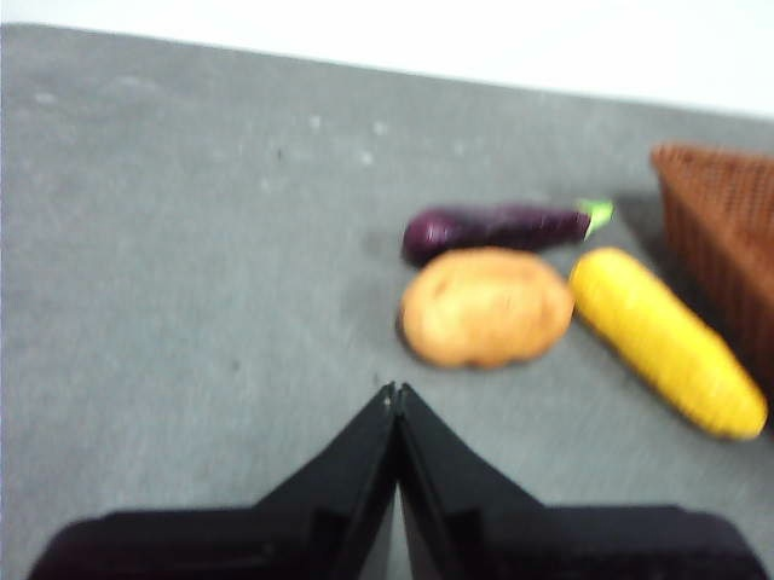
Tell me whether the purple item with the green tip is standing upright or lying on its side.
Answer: lying on its side
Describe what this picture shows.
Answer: A dark gripper points toward a grey surface holding a purple eggplant, a lumpy orange-tan item like a potato or bread roll, a yellow corn cob and part of a brown woven basket.
How far must the arm move sideways so the gripper is aligned with the potato near x=486, y=306 in cm?
Answer: 5 to the right
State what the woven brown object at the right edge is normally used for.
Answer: holding or carrying things
How far away does the potato near x=486, y=306 sit from the point where this was shot in cm? Number only.
Answer: 27
